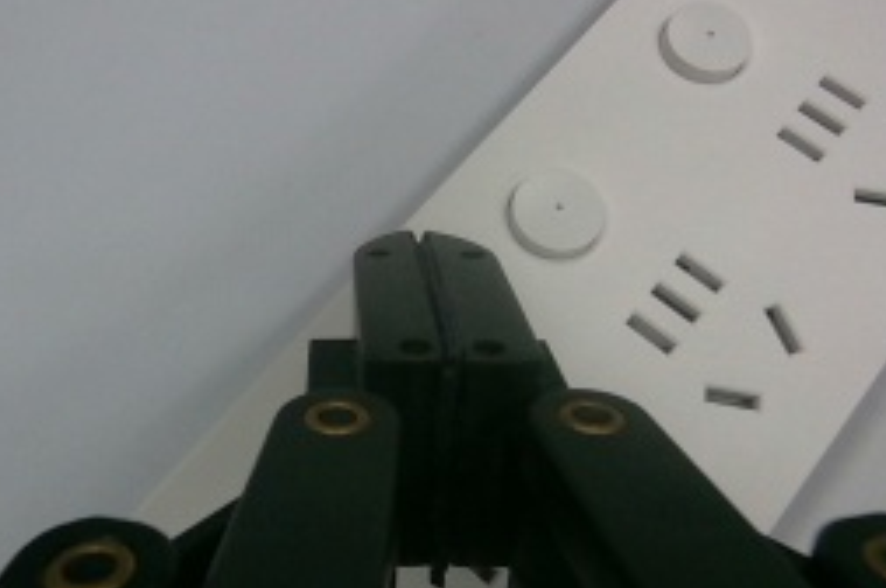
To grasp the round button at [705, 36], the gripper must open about 1.4 centimetres.
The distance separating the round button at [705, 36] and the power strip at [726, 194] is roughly 2.8 centimetres.
